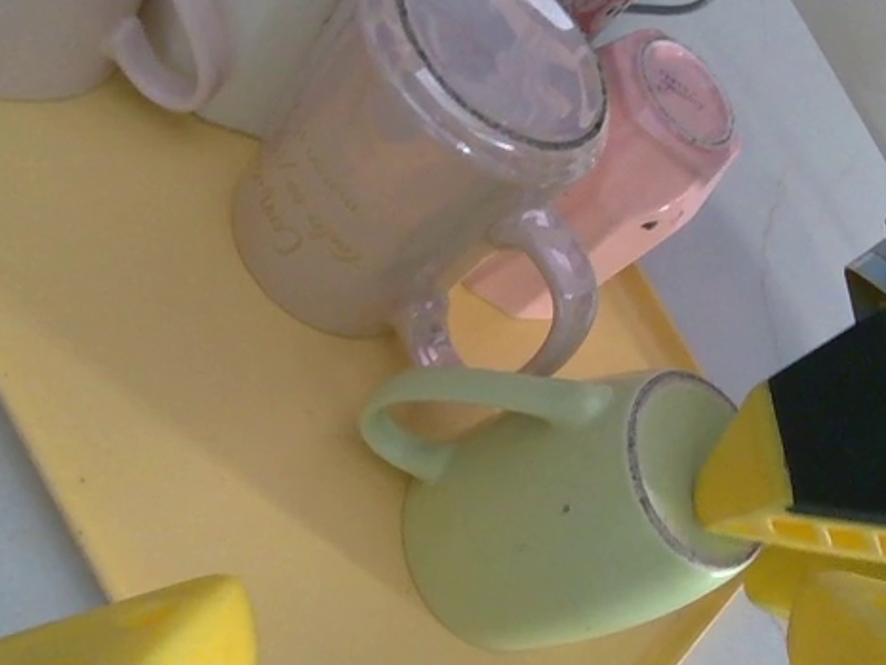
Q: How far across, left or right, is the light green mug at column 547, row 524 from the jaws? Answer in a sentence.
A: My estimate is 0.9 cm right.
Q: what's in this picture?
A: several upside-down mugs sit on a yellow tray, with yellow and black gripper parts at the edges of the view.
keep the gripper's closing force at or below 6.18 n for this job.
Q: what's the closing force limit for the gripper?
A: the closing force limit is 6.18 n.
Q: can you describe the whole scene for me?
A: a yellow tray on a pale, marble-looking surface holds a group of mugs turned upside down, including a green one, a shiny pinkish one with gold writing and a pink faceted one. more cups are partly visible at the top. yellow gripper fingers, one with a black pad, reach in from the bottom left and the right.
